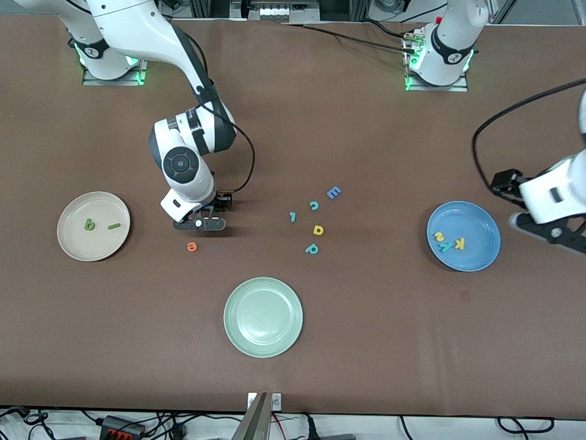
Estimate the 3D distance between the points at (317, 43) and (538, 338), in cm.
106.1
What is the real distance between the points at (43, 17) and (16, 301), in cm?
95.0
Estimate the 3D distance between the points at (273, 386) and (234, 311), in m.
0.20
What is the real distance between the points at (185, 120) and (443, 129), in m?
0.81
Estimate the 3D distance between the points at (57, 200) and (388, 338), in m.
0.98
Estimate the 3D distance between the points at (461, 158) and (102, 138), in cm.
107.5
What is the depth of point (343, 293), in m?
1.05
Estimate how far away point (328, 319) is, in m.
1.03
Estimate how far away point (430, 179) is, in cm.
115.7
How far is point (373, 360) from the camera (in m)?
1.00
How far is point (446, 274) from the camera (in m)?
1.07
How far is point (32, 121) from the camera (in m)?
1.22
